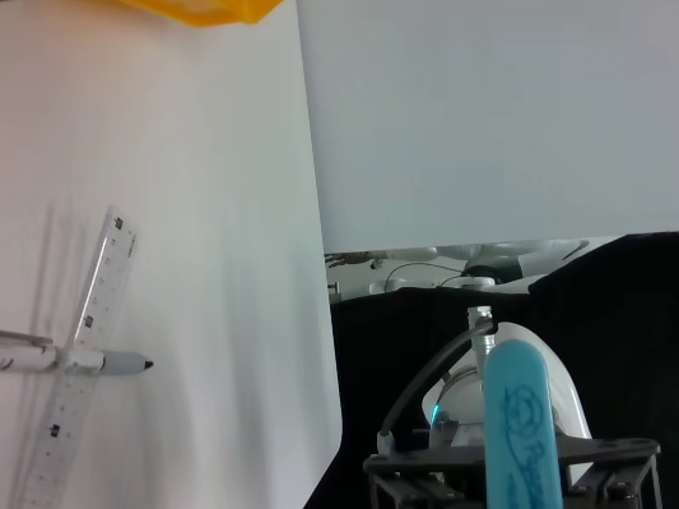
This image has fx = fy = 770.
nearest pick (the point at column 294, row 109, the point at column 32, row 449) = The point at column 32, row 449
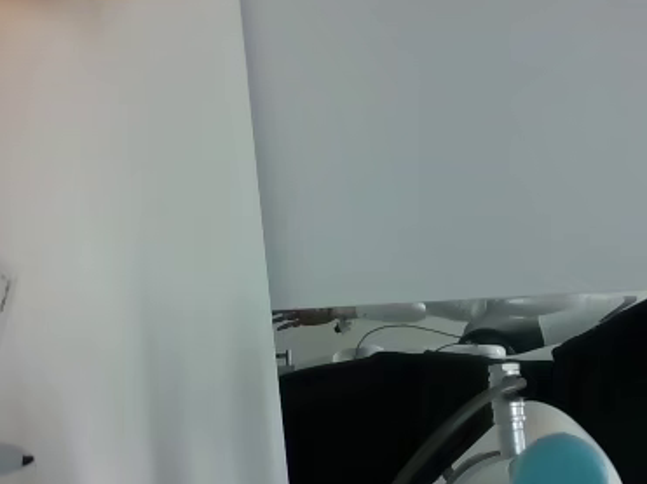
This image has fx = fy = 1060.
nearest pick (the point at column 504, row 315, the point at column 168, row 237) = The point at column 168, row 237
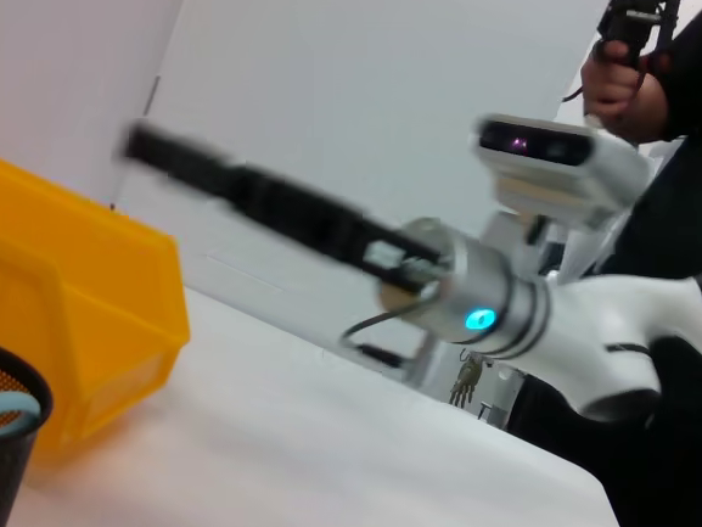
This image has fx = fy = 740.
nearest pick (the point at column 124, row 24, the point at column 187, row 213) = The point at column 124, row 24
